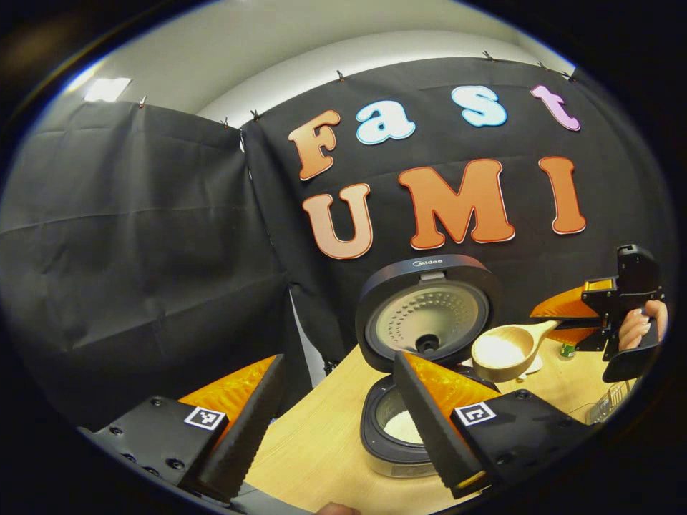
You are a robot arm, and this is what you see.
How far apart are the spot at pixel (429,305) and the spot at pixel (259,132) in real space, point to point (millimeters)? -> roughly 1294 mm
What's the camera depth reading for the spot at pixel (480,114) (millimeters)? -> roughly 540 mm
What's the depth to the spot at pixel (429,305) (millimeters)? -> roughly 312 mm
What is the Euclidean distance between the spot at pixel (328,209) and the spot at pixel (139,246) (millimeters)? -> roughly 727 mm
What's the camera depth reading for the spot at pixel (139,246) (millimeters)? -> roughly 486 mm
